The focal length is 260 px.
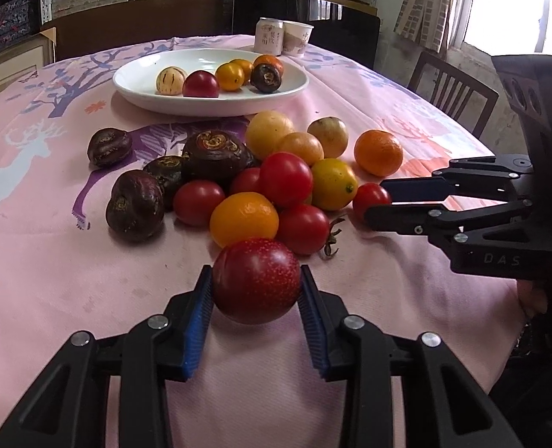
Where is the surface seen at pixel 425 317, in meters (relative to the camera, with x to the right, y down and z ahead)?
(0.089, 0.056, 0.131)

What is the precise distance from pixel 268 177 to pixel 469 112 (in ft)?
3.79

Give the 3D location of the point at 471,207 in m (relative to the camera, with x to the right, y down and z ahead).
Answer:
(0.209, -0.014, 0.223)

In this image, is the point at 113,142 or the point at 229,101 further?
the point at 229,101

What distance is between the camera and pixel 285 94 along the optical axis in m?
0.24

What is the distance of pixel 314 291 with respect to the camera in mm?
100

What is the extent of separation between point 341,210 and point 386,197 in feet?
0.11

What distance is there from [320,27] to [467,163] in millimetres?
1408

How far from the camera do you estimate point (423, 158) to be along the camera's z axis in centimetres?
27.4

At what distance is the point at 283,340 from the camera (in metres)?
0.12

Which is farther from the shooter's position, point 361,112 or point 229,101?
point 361,112

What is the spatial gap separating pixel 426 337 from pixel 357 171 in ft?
0.60

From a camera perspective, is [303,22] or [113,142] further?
[303,22]

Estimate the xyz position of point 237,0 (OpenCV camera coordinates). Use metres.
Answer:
(-0.154, -1.029, 0.876)

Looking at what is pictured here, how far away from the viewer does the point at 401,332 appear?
0.12 metres

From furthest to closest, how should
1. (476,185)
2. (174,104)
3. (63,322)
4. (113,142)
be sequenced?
(174,104), (113,142), (476,185), (63,322)

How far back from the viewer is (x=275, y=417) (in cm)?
8.9

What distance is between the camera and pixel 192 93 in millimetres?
239

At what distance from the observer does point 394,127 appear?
12.60 inches

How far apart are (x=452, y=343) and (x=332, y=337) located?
0.347ft

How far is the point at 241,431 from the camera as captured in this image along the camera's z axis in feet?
0.27

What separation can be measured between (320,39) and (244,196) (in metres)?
1.47

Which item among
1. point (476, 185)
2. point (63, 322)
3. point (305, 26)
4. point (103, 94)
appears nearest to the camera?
point (63, 322)
